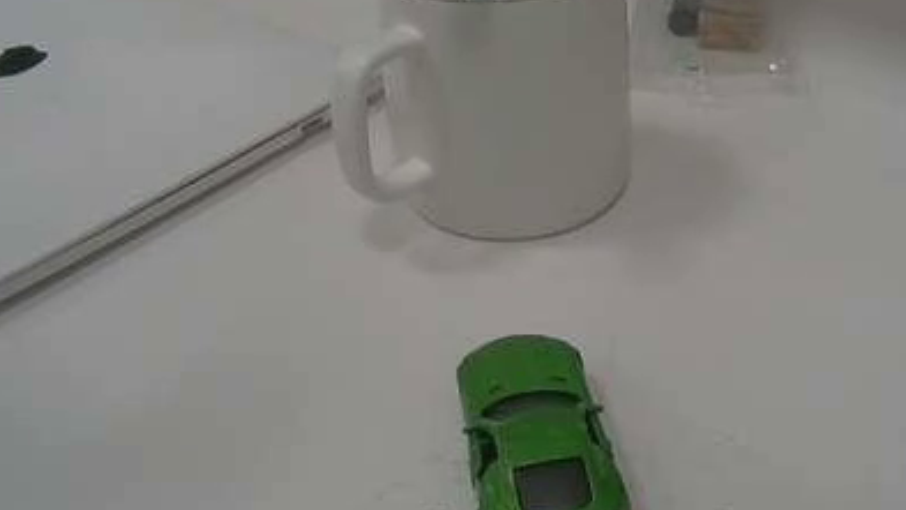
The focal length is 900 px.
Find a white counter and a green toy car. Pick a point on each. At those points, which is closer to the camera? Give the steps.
White counter: pixel (895, 335), depth ≈ 29.6 cm
Green toy car: pixel (545, 453), depth ≈ 22.6 cm
Compare the depths: 22.6 < 29.6
Answer: green toy car
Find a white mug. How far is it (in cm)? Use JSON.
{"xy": [492, 70], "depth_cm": 29.4}
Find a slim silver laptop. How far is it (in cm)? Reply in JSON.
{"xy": [31, 105], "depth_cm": 40.7}
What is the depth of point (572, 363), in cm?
25.2
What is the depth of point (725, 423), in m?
0.271
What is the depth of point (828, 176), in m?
0.365
